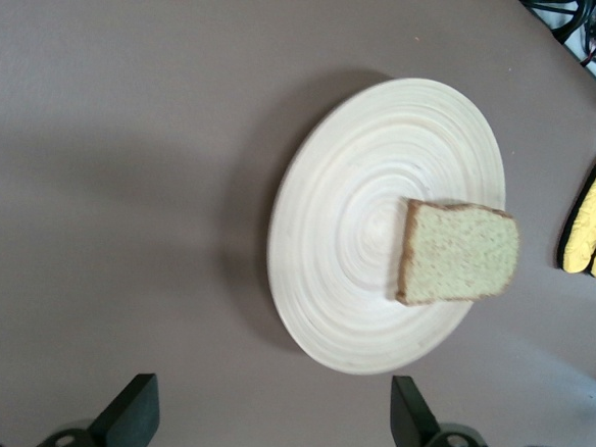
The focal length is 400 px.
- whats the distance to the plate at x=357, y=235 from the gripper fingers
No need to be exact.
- 27 cm
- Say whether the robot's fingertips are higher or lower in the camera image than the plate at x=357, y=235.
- lower
